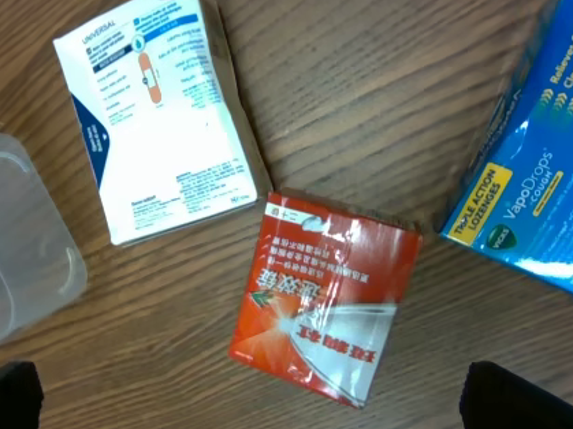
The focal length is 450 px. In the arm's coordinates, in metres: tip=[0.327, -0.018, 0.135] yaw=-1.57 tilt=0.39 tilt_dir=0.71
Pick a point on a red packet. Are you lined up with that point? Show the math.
Red packet: at (332, 265)
Going straight down, the gripper lands at: (310, 267)
Error right in the image ≈ 0.010 m
Error up in the image ≈ 0.001 m
Image right, in the arm's axes = (cos(yaw), sin(yaw)) = (cos(-1.57), sin(-1.57)) = (0.001, -1.000)
Image up, in the arm's axes = (-sin(yaw), cos(yaw)) = (1.000, 0.001)
Move = error right × image right + error up × image up = 0.010 × (0.001, -1.000) + 0.001 × (1.000, 0.001) = (0.001, -0.010) m
Target = tip + move = (0.327, -0.018) + (0.001, -0.010) = (0.328, -0.028) m
Length of the move = √(0.001² + (-0.010)²) = 0.010 m
Lined up (within 0.02 m)? 0.010 < 0.02, so yes
